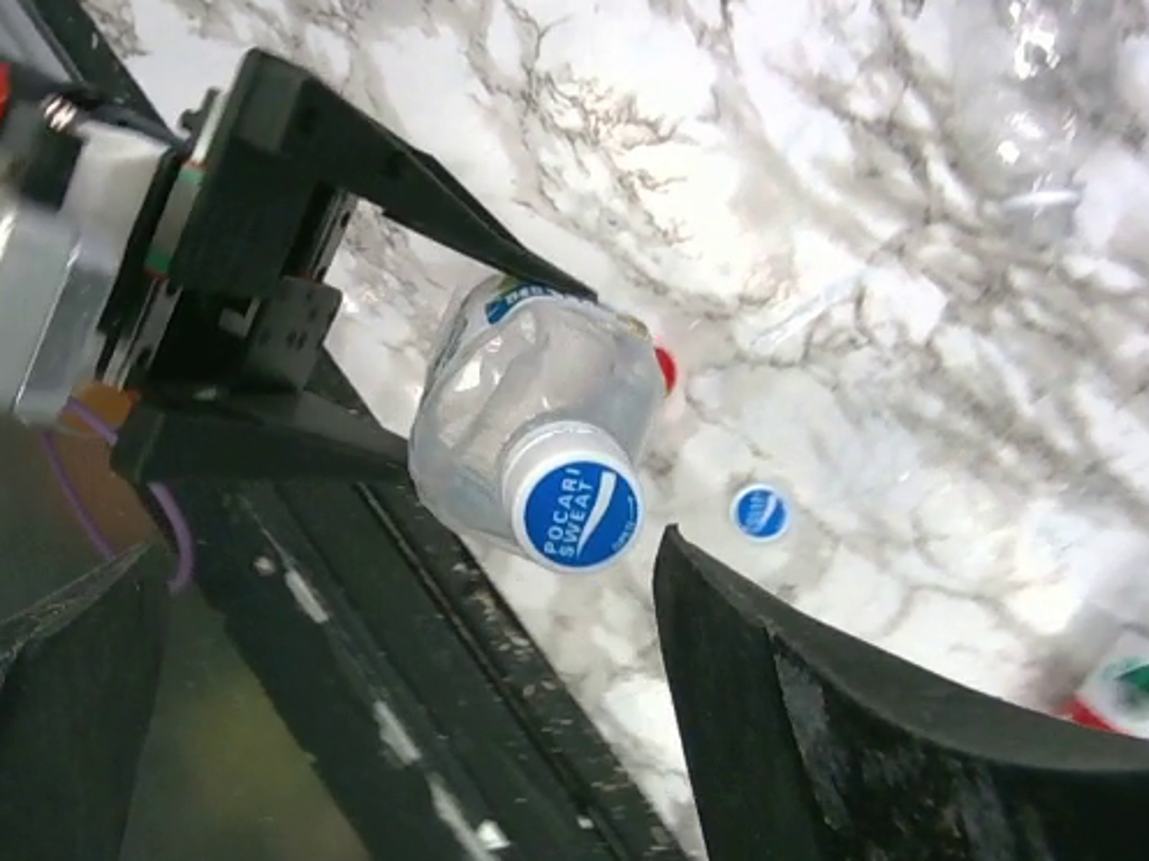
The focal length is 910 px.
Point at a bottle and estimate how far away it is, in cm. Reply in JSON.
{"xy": [543, 392], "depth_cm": 22.7}
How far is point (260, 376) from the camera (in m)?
0.29
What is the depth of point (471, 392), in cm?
24.2
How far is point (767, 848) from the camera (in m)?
0.10
